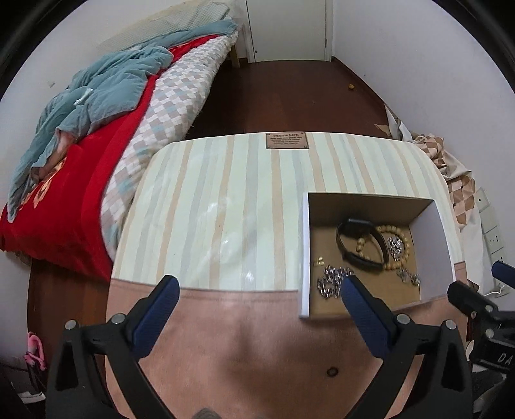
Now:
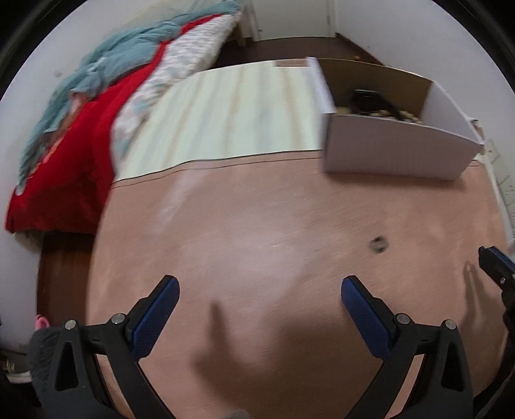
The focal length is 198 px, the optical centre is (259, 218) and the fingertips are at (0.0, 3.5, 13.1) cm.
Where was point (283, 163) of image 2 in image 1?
[264, 303]
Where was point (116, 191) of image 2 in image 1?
[113, 289]
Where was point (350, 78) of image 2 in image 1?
[341, 203]
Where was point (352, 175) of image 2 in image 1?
[325, 322]
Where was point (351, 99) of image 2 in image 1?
[337, 227]
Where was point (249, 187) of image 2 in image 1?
[234, 326]
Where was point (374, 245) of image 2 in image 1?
[328, 372]
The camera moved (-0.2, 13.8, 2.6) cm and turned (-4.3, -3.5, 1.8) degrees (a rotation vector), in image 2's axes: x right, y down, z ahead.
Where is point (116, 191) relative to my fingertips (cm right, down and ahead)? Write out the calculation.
Same point in image 1: (113, 289)
Lens distortion: too large to triangulate
Depth by eye ≈ 22.9 cm
Right of the camera ≈ -20.8 cm
Down from the camera ≈ -3.9 cm
Offset = (right, down, depth) − fingertips = (-20.8, -3.9, 22.9) − (0.0, 3.5, 13.1) = (-20.8, -7.4, 9.8) cm
Between the fingers? no
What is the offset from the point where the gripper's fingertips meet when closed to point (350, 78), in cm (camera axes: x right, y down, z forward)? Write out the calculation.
Same point in image 1: (341, 203)
Lens distortion: too large to triangulate
Depth by eye ≈ 17.6 cm
Right of the camera ≈ 11.1 cm
Down from the camera ≈ -17.0 cm
Offset = (right, down, depth) − fingertips = (11.1, -17.0, 17.6) − (0.0, 3.5, 13.1) = (11.1, -20.5, 4.5) cm
Between the fingers? no
